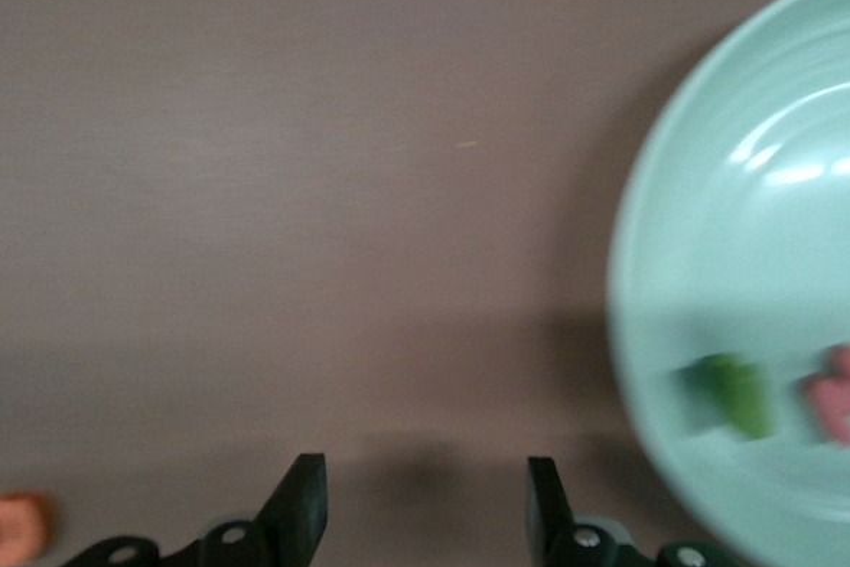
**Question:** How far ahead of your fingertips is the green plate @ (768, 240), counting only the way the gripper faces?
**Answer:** 29 millimetres.

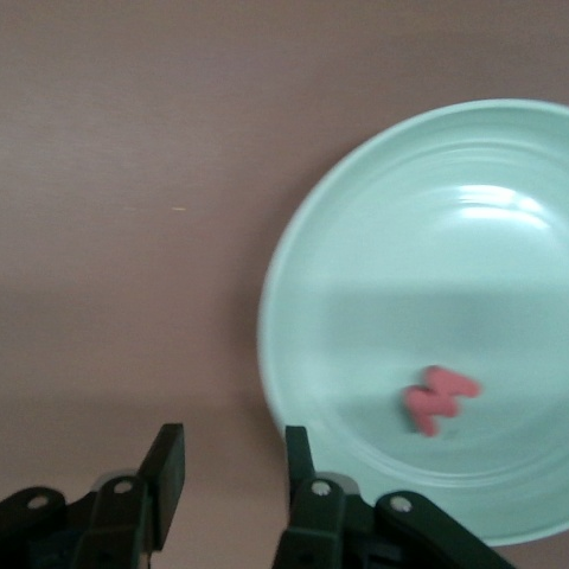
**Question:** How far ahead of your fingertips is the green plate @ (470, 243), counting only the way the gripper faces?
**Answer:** 58 millimetres.

